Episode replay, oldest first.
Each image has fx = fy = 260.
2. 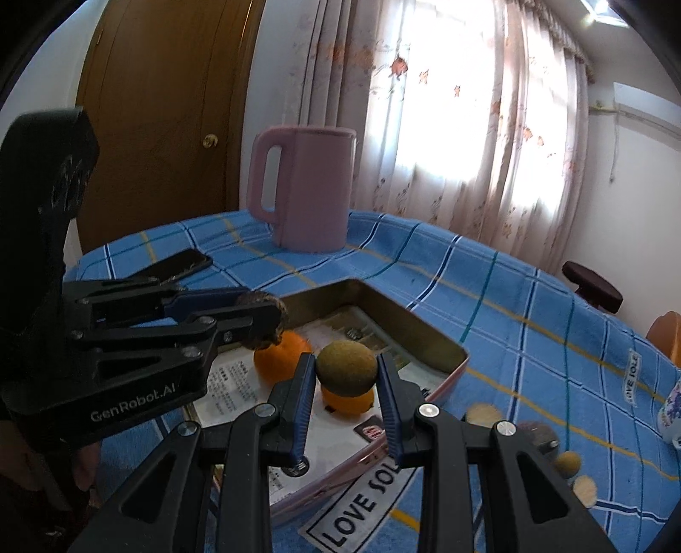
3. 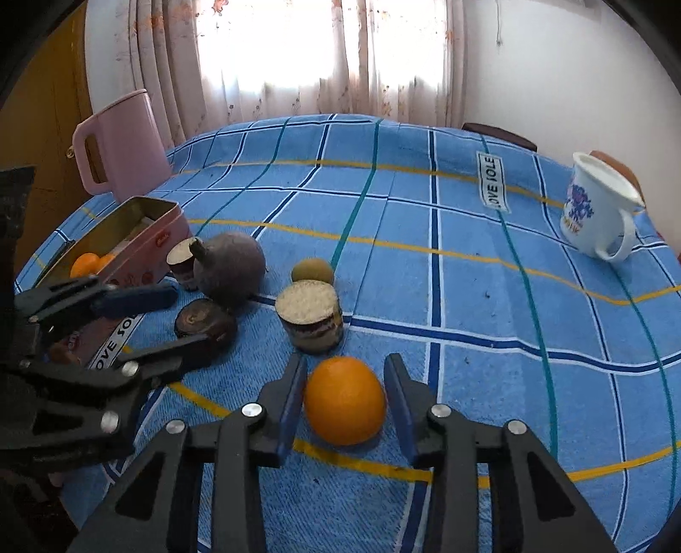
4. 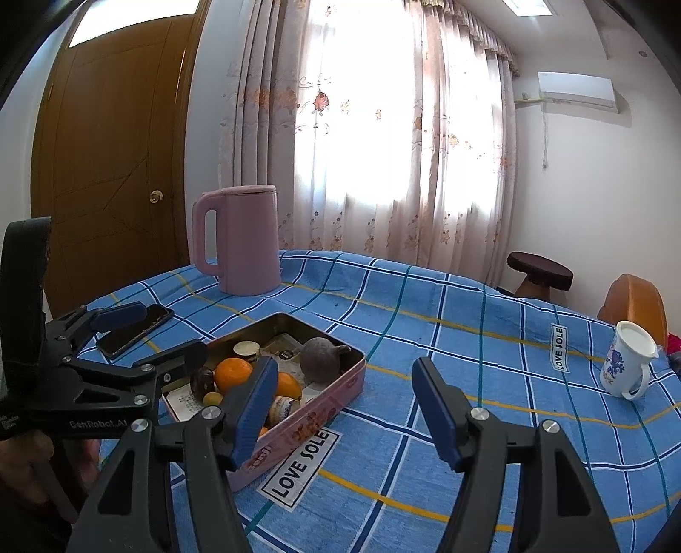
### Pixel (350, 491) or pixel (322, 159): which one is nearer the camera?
pixel (350, 491)

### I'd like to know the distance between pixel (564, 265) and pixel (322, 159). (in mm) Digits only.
2221

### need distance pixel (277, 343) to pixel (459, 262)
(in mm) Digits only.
1860

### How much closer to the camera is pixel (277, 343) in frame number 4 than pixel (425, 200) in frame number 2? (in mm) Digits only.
825

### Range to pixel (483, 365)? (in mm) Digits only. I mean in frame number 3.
127

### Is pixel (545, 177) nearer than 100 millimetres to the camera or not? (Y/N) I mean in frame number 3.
N.

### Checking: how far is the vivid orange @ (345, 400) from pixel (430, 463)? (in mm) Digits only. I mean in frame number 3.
42

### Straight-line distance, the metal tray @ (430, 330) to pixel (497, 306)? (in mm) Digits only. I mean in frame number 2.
195

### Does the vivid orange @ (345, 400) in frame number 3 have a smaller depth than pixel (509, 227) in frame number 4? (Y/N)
Y.

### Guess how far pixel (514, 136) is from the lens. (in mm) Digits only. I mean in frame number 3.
1412

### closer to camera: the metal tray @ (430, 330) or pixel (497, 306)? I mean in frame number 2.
metal tray @ (430, 330)

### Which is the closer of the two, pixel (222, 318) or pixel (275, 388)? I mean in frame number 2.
pixel (275, 388)

